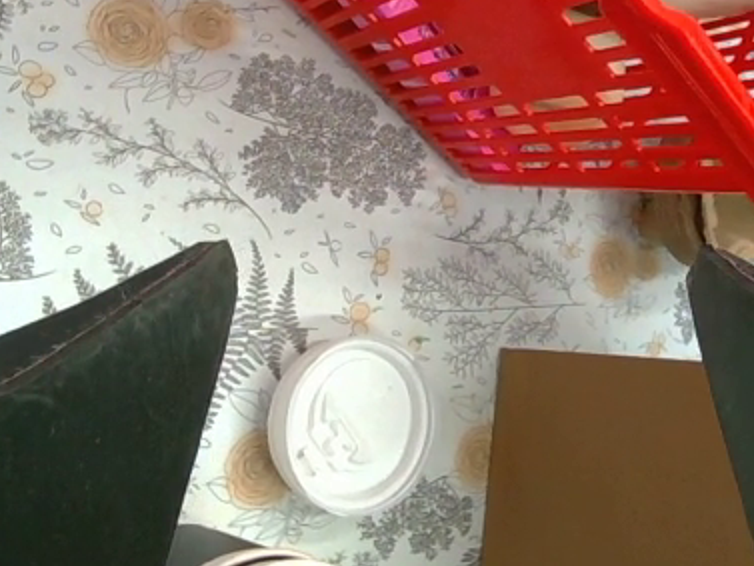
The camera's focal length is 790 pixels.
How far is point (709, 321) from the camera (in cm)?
14.0
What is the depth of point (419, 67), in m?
0.423
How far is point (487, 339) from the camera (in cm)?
51.1
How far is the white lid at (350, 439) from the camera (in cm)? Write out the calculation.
Real span ≈ 9.0 cm
Edge pixels: (350, 339), (350, 515)
Apparent span = 515 − 339 = 176 px
Depth = focal length × real span ÷ apparent span = 790 × 9.0 ÷ 176 = 40.4 cm
